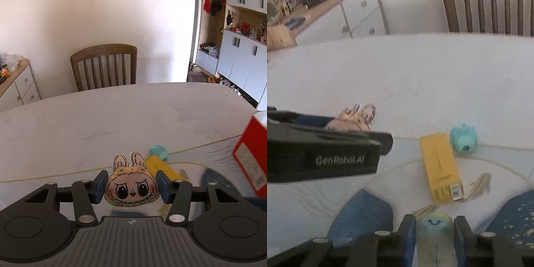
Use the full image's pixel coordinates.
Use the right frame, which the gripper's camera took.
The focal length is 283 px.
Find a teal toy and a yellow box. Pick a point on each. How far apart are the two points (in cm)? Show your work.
Teal toy: pixel (464, 137), depth: about 32.2 cm
Yellow box: pixel (441, 167), depth: about 28.1 cm
Offset in the image plane: about 4.2 cm
Depth offset = 32.2 - 28.1 = 4.1 cm
Total distance = sqrt(offset in the image plane^2 + depth offset^2) = sqrt(4.2^2 + 4.1^2) = 5.9 cm
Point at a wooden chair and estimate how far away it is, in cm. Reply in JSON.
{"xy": [499, 0], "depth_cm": 99.5}
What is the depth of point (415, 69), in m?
0.475
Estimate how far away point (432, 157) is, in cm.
29.2
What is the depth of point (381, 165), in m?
0.338
